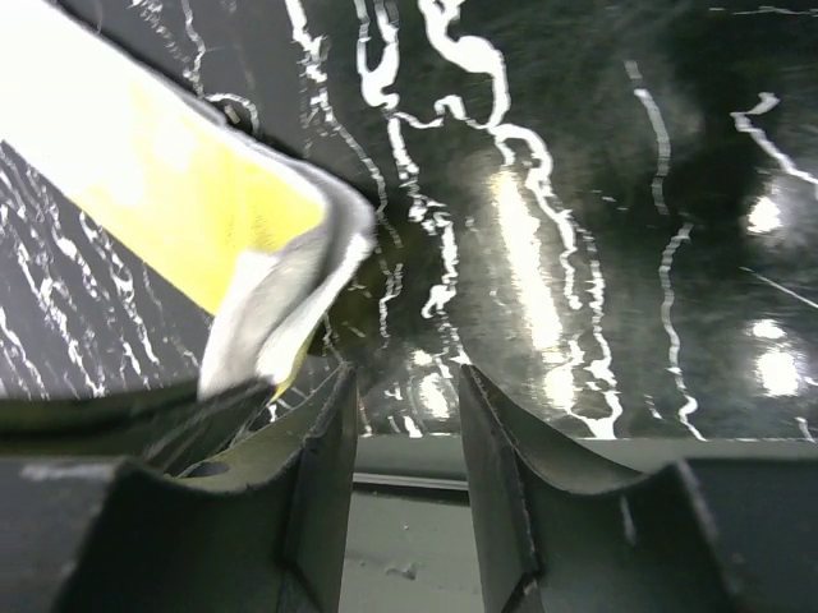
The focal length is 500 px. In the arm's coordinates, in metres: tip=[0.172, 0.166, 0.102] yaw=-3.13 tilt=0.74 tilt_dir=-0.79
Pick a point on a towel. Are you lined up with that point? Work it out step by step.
Towel: at (253, 230)
Going straight down, the gripper lands at: (521, 292)
Gap right in the image ≈ -0.156 m
Gap up in the image ≈ 0.014 m
Image right, in the arm's axes = (cos(yaw), sin(yaw)) = (cos(-3.13), sin(-3.13)) = (-1.000, -0.012)
Image up, in the arm's axes = (-sin(yaw), cos(yaw)) = (0.012, -1.000)
Move = gap right × image right + gap up × image up = -0.156 × (-1.000, -0.012) + 0.014 × (0.012, -1.000) = (0.156, -0.012) m
Goal = tip + move = (0.172, 0.166) + (0.156, -0.012) = (0.328, 0.154) m
Distance to move = √(0.156² + (-0.012)²) = 0.156 m
Lined up (within 0.02 m)? 0.156 ≥ 0.02, so no
